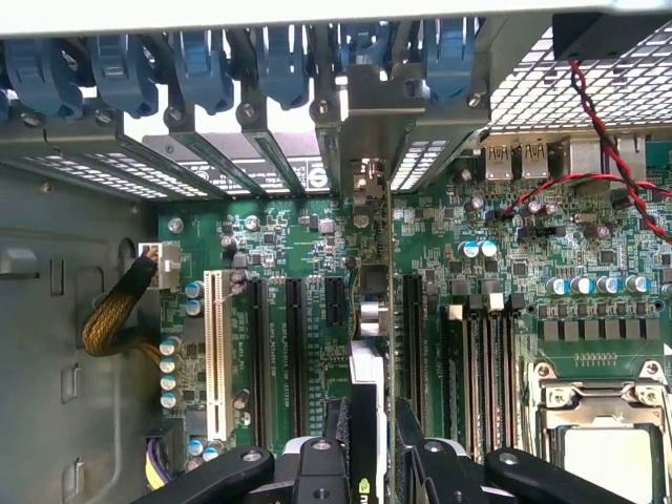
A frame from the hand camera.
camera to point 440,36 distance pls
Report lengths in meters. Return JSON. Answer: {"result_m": 0.095}
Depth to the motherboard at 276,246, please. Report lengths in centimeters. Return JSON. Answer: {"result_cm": 22.3}
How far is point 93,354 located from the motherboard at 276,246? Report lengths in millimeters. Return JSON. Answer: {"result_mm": 98}
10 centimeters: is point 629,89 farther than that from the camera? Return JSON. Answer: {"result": true}
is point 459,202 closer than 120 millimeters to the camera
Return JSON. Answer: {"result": false}
